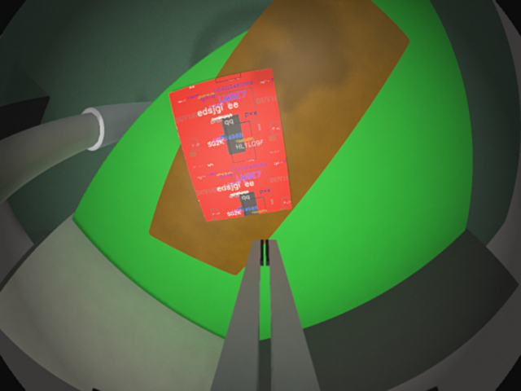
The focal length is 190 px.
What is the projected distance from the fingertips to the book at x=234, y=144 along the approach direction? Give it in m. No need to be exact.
Approximately 0.20m
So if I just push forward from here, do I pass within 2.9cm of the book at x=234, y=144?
No
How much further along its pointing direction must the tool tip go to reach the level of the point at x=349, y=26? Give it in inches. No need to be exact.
Approximately 8in
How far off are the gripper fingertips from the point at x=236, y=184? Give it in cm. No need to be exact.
Approximately 21cm
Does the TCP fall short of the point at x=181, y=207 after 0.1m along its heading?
Yes
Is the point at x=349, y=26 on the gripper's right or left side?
Right
